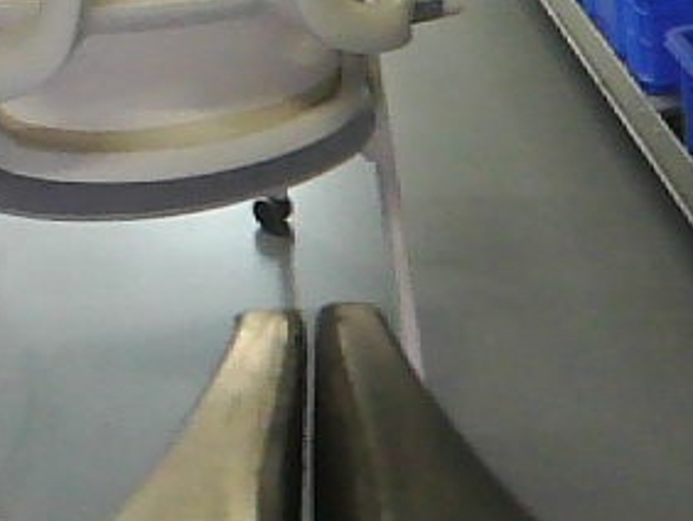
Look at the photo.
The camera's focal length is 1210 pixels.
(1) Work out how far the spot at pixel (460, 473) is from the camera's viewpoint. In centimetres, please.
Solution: around 8 cm
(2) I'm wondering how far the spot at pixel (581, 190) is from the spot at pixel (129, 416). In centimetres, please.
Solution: around 79 cm
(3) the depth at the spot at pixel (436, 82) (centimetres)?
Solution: around 219 cm
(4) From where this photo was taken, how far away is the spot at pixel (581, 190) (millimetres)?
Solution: around 1891 mm
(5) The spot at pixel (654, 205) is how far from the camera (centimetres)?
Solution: around 184 cm
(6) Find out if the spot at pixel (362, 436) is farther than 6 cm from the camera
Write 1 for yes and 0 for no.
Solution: 1
